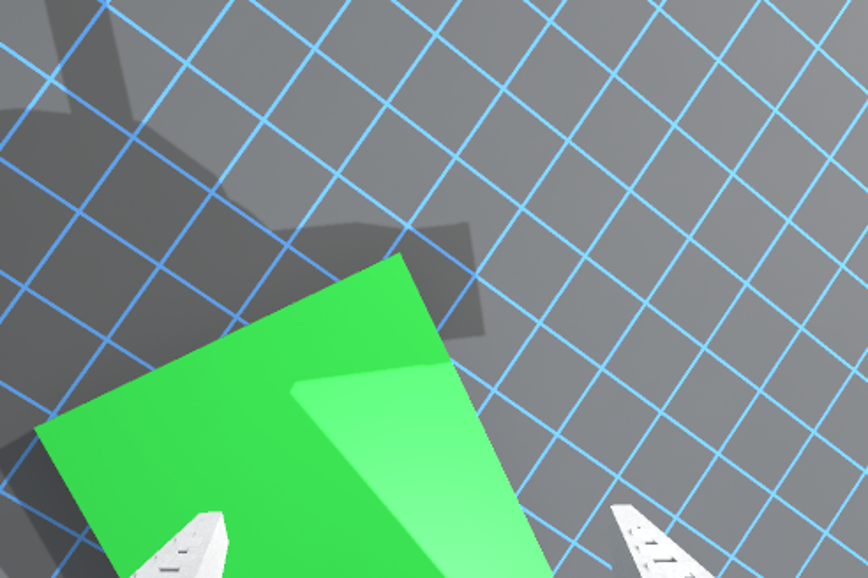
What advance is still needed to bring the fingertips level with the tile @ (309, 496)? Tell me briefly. Approximately 47 mm.
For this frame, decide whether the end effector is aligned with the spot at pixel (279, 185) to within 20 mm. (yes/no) no
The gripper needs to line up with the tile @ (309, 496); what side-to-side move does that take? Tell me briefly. From here, 31 mm to the left.
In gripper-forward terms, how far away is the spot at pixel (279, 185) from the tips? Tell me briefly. That'd be 98 mm.
